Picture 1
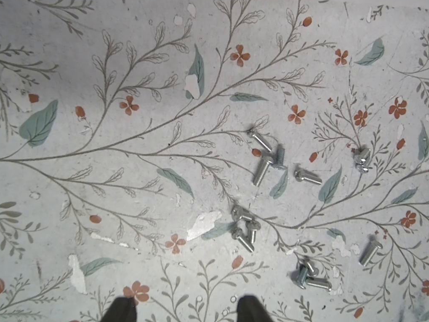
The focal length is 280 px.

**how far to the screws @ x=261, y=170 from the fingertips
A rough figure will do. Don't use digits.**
one hundred thirty-nine millimetres

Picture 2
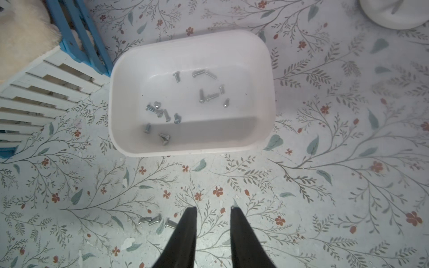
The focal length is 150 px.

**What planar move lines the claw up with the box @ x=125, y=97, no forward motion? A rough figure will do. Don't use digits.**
one hundred fifty-four millimetres to the left and twenty millimetres up

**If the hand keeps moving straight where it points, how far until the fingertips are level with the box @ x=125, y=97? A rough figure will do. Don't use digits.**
one hundred ninety-four millimetres

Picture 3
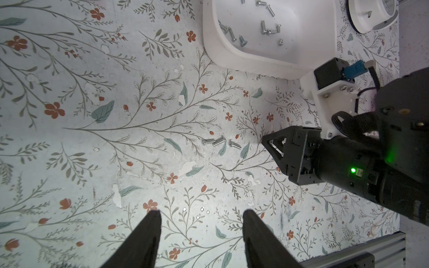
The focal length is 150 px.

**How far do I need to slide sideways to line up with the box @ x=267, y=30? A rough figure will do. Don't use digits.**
one hundred nineteen millimetres to the right

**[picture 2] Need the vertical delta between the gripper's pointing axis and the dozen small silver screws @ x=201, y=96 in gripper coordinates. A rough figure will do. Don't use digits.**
eighteen millimetres up

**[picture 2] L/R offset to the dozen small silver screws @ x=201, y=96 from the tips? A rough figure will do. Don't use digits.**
twenty-two millimetres to the left

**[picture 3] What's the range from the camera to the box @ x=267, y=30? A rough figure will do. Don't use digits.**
two hundred eighty-five millimetres

